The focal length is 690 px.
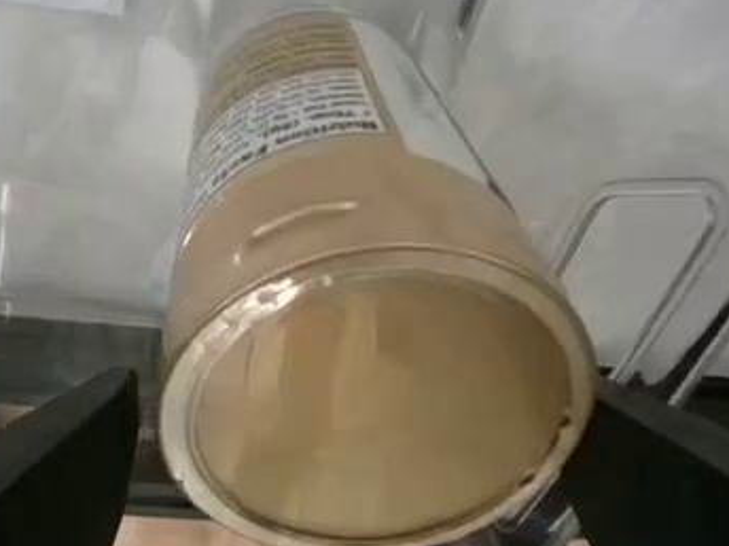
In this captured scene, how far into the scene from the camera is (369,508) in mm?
105

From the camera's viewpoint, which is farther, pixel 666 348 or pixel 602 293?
pixel 666 348

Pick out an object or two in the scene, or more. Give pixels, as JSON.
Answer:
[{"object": "tan-lidded jar", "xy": [367, 346]}]

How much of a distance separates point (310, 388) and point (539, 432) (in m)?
0.03

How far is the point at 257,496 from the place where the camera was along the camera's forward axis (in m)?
0.10

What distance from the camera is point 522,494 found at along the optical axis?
0.10 meters

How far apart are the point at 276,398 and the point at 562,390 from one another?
0.04 metres

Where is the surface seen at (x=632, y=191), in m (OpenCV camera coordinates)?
(0.083, -0.026, 0.226)

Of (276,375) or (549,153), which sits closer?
(276,375)

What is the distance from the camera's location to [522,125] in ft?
0.67

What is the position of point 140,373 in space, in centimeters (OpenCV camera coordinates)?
(-7.4, 3.3, 22.1)

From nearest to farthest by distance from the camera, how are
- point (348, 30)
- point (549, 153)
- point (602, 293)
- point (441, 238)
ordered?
point (441, 238), point (348, 30), point (549, 153), point (602, 293)

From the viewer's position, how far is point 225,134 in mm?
120

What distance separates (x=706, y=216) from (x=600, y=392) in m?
0.16

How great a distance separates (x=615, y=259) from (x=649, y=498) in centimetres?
16.6

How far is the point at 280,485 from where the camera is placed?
0.328 feet

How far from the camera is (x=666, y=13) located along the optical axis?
7.65 inches

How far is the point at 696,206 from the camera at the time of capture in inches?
9.21
